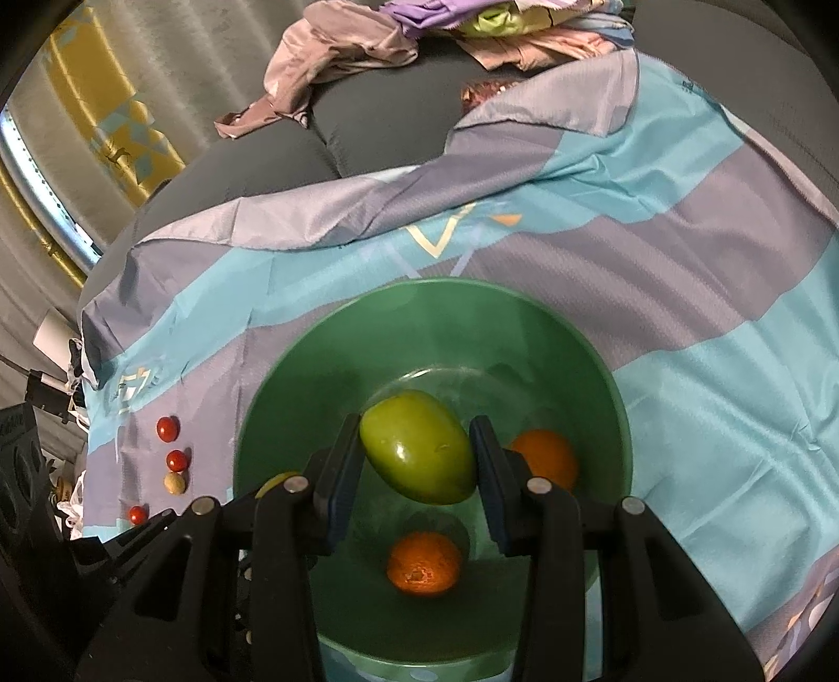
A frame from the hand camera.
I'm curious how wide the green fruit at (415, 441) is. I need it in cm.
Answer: 3.1 centimeters
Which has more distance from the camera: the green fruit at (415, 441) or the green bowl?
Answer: The green bowl
